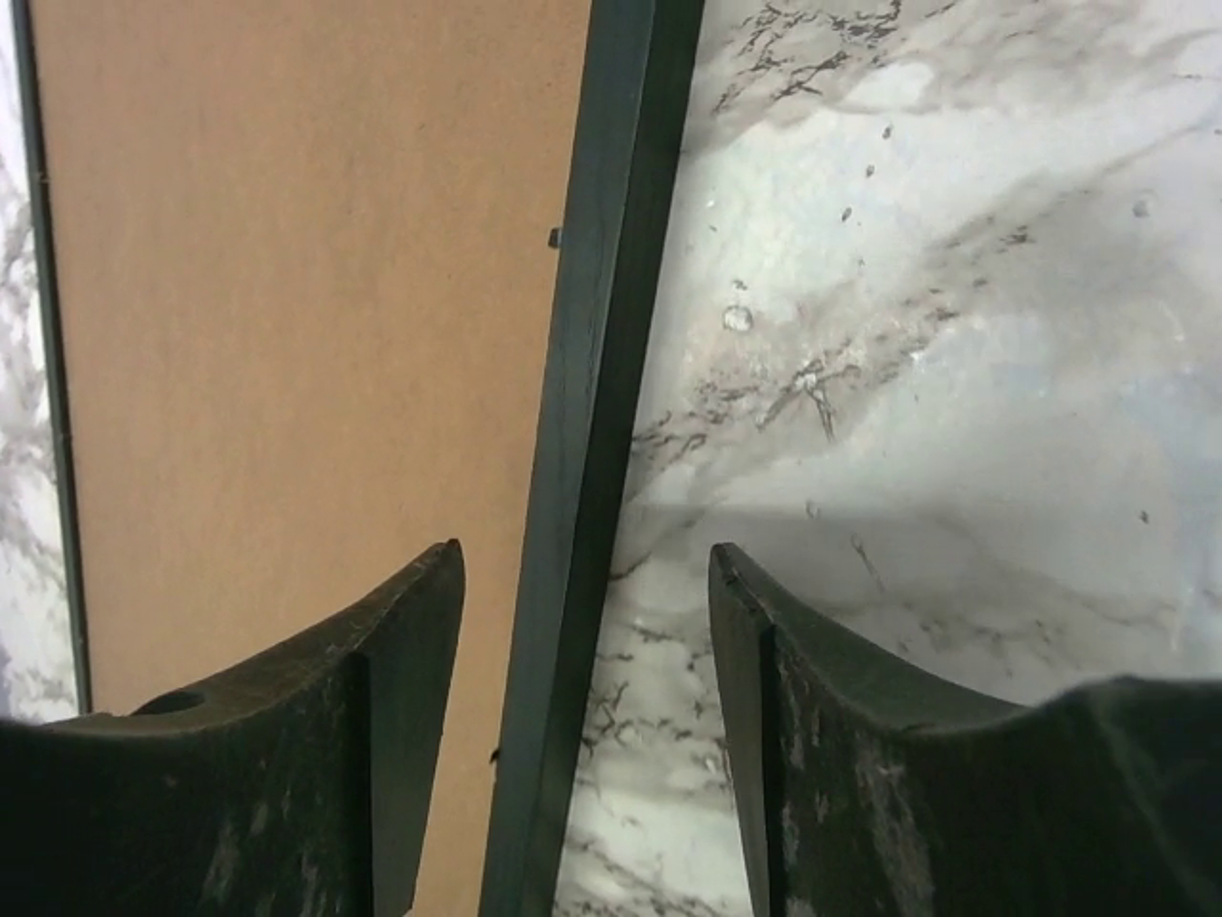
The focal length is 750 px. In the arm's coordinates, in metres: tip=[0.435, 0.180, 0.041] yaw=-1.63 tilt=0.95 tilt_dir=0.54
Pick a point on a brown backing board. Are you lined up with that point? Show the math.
Brown backing board: pixel (308, 191)
Spot straight below the gripper: (656, 539)
Error right in the picture: about -0.119 m
Error up in the picture: about 0.091 m
Picture right, in the arm's axes = (cos(yaw), sin(yaw)) = (cos(-1.63), sin(-1.63)) = (-0.059, -0.998)
Picture up, in the arm's axes = (-sin(yaw), cos(yaw)) = (0.998, -0.059)
Move = error right * picture right + error up * picture up = -0.119 * (-0.059, -0.998) + 0.091 * (0.998, -0.059) = (0.098, 0.113) m
Target = tip + move = (0.435, 0.180) + (0.098, 0.113) = (0.533, 0.293) m
Distance to move = sqrt(0.098^2 + 0.113^2) = 0.150 m
Lined up (within 0.02 m)? 0.150 >= 0.02, so no
